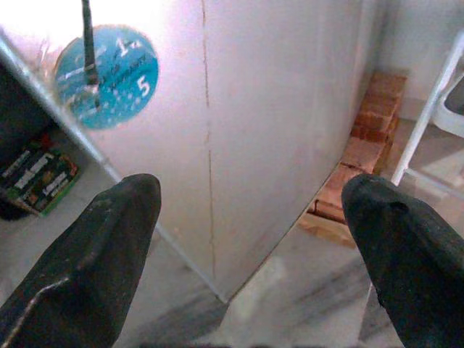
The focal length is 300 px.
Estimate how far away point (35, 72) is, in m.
0.154
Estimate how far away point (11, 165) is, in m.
1.065
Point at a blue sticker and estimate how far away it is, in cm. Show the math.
Location: (126, 61)
Edge pixels: (62, 102), (153, 50)
Apparent span = sqrt((153 - 62)**2 + (102 - 50)**2) = 105 px
Actual span ~ 6.9 cm
Depth = focal length * actual span / apparent span = 300 * 6.9 / 105 = 19.7 cm
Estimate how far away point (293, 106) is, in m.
0.409
